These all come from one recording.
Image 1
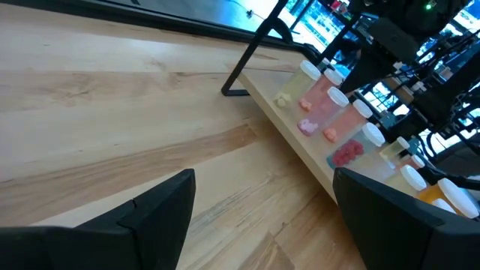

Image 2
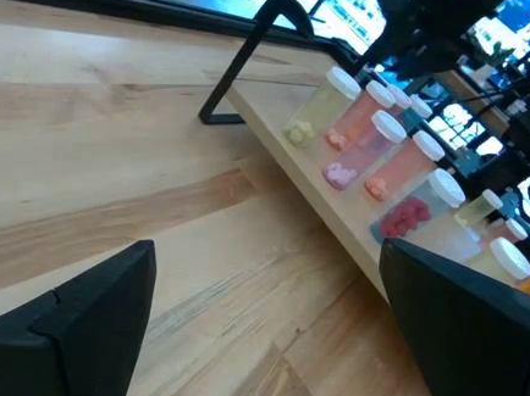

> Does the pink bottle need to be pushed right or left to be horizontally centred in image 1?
Left
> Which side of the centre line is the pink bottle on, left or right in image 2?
Right
